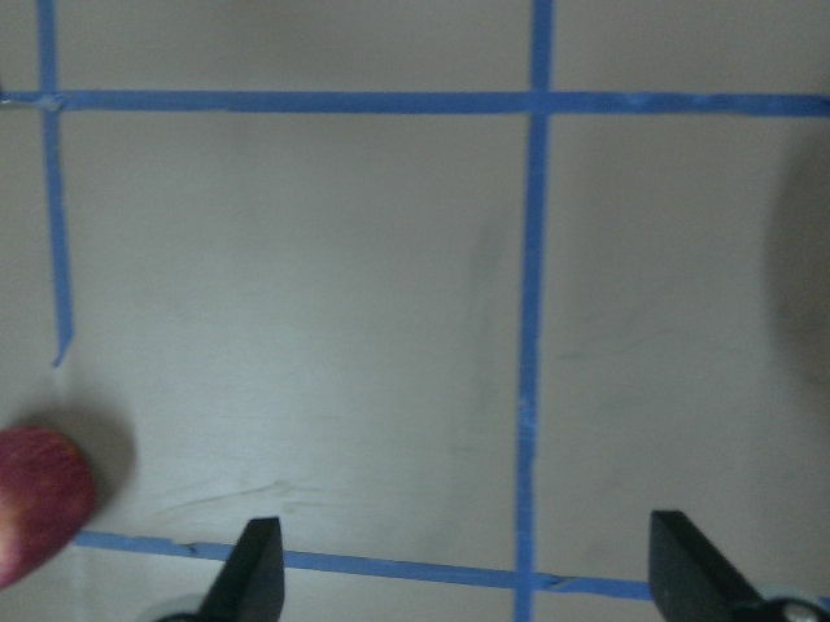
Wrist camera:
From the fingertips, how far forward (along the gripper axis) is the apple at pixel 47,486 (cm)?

Around 13.9 centimetres to go.

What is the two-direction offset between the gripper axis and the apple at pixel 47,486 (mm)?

You'd move 200 millimetres left and 47 millimetres down.

